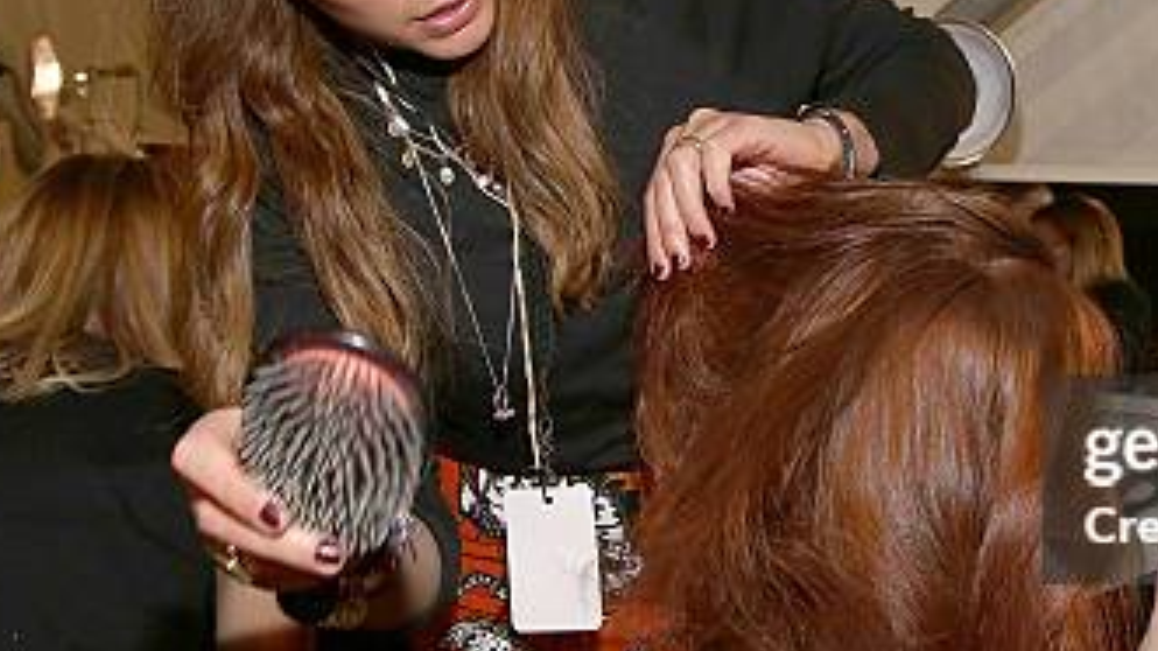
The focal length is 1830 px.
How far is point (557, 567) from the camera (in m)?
1.480
